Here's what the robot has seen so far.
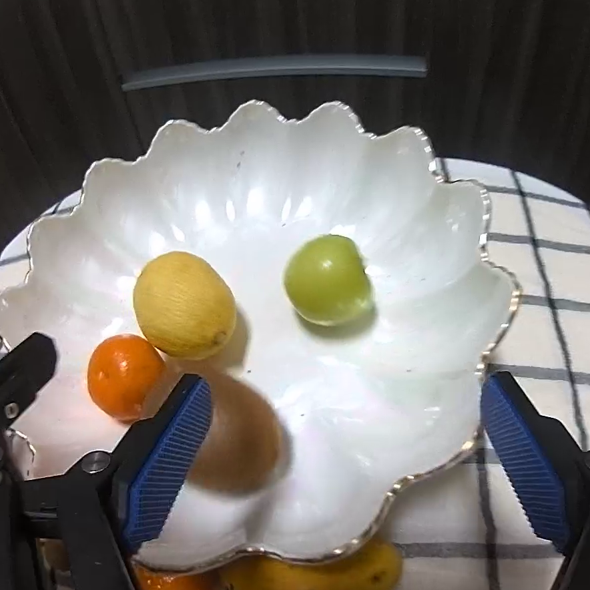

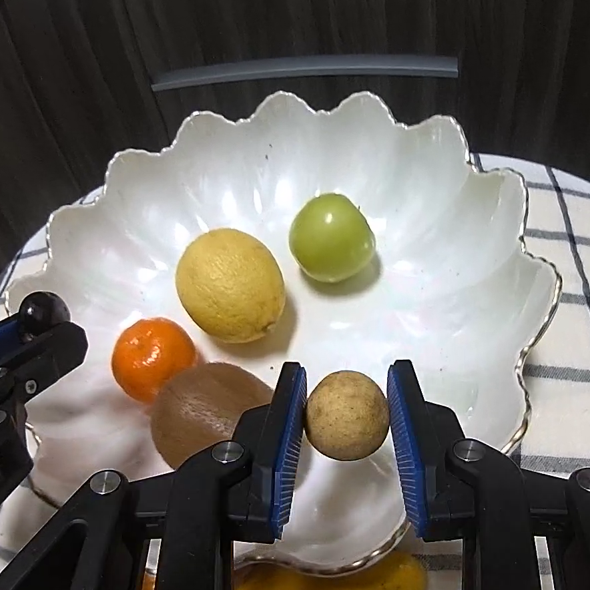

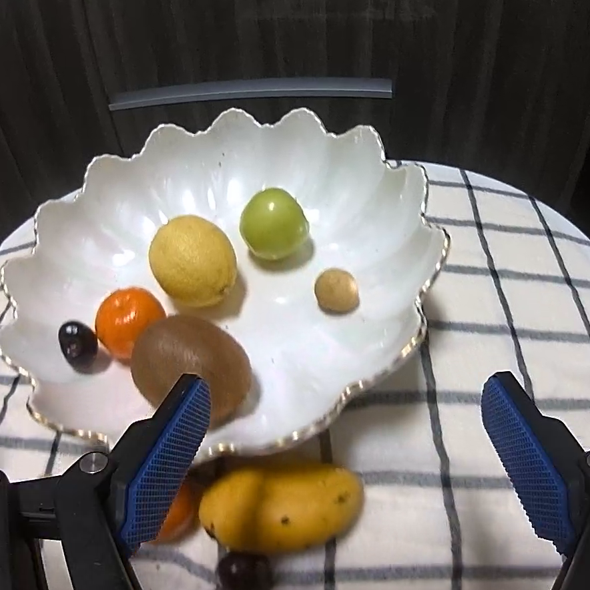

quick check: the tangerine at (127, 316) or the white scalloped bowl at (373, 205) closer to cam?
The tangerine.

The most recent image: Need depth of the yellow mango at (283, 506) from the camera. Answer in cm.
About 14.9 centimeters.

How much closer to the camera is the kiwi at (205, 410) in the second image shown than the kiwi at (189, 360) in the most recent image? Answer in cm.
3.7 centimeters.

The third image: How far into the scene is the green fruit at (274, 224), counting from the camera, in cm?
About 26.6 centimeters.

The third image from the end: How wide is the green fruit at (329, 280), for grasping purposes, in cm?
About 4.4 centimeters.

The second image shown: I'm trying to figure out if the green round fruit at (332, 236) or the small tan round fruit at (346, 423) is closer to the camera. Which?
The small tan round fruit.

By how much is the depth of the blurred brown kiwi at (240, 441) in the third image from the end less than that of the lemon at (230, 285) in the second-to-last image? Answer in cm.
3.4 centimeters.

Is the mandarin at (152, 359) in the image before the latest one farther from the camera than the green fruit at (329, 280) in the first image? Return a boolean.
False

